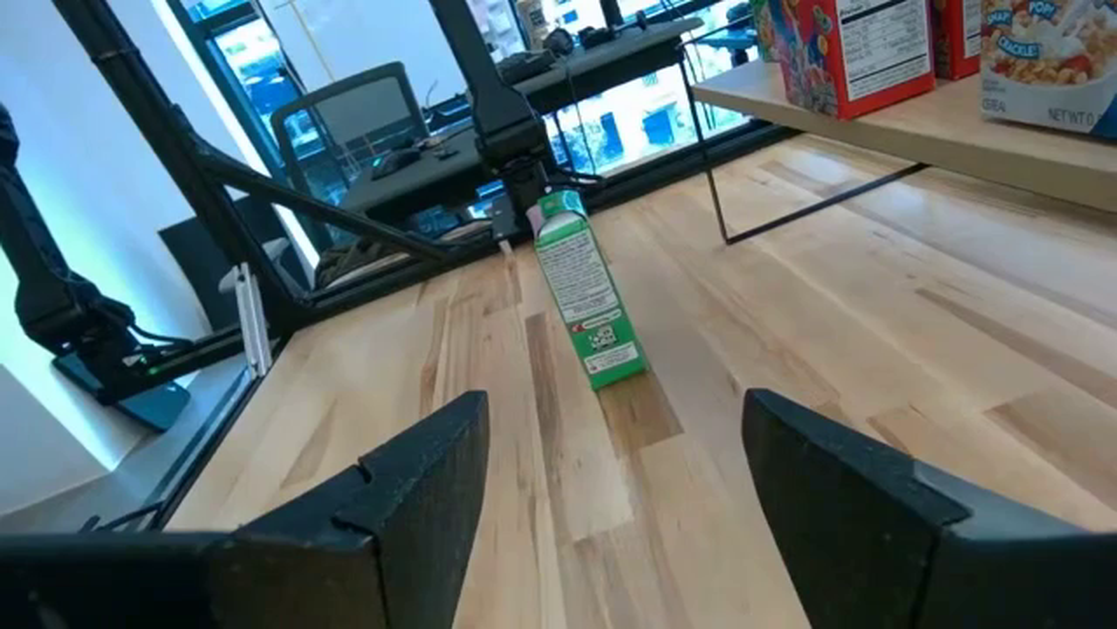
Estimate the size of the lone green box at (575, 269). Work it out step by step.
Actual size: about 13.6 cm
Endpoints: (545, 195), (620, 380)
Apparent size = sqrt((620 - 545)^2 + (380 - 195)^2) = 200 px
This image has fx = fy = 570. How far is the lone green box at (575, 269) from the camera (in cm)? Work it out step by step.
Depth = focal length * actual size / apparent size = 570 * 13.6 / 200 = 38.8 cm
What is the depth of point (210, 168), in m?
0.662
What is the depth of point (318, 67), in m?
3.406
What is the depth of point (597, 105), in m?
1.179
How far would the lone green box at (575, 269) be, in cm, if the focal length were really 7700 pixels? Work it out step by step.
Depth = focal length * actual size / apparent size = 7700 * 13.6 / 200 = 523.6 cm
